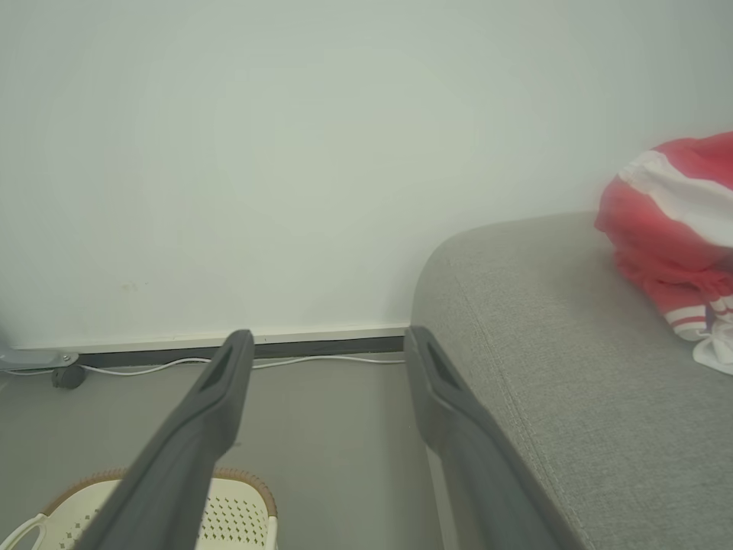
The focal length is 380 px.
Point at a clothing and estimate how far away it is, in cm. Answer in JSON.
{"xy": [713, 198], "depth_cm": 20.6}
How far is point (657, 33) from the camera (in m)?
0.488
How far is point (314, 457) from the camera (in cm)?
64.6
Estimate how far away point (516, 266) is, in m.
0.396
